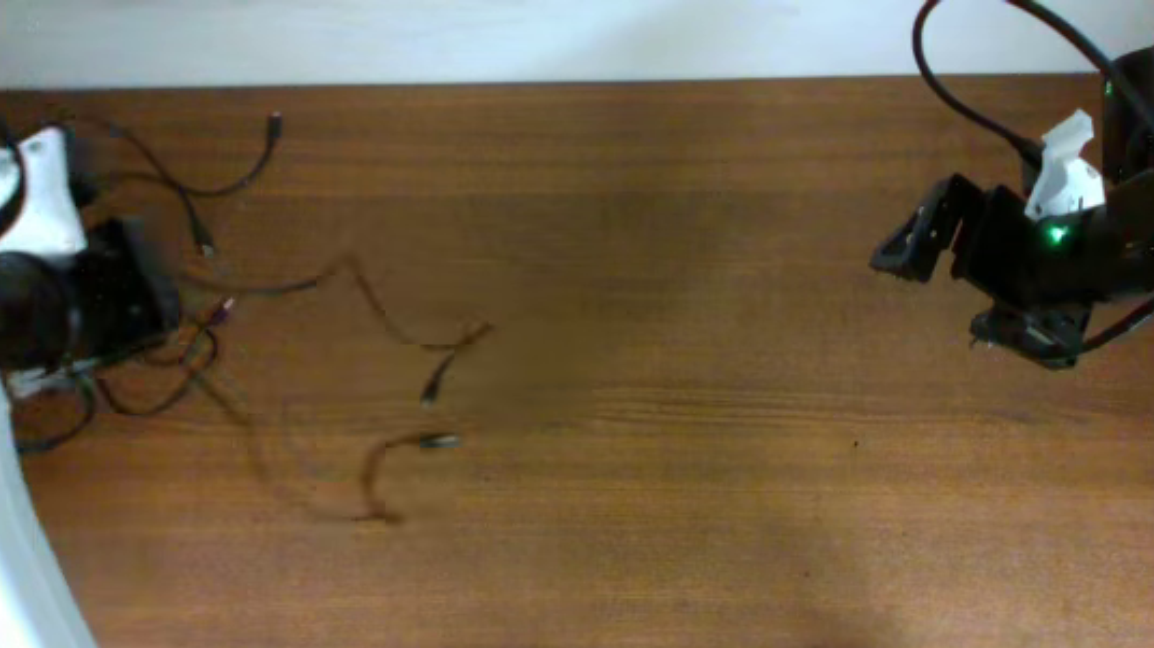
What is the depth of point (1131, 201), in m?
0.472
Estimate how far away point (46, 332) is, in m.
0.468
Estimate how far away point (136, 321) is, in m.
0.516
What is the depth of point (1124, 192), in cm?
47.9
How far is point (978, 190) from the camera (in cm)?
61.2
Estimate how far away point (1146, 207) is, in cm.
45.8
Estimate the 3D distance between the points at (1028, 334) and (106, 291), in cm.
53.6
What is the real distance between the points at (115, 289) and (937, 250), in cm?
47.4
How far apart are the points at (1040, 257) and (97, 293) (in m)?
0.517
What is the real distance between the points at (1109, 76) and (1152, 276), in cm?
13.4
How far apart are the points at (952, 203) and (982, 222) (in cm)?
2.6
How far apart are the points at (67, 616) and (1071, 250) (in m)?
0.536
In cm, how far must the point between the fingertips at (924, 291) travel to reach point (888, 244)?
5.6
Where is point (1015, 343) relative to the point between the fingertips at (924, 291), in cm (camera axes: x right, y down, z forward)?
5.1, 3.8, -3.0
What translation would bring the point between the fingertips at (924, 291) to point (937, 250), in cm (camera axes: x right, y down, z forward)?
-2.1, -1.7, -8.7
